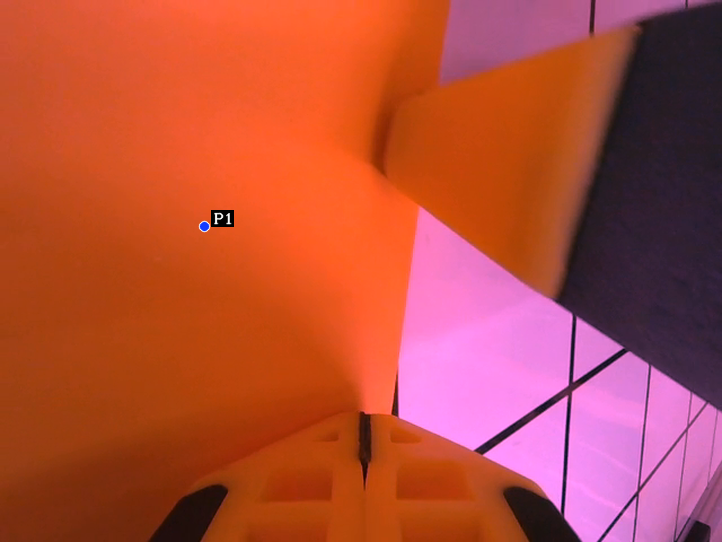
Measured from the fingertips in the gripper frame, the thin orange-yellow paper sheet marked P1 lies 2.6 cm to the left, 4.7 cm up and 0.1 cm back.
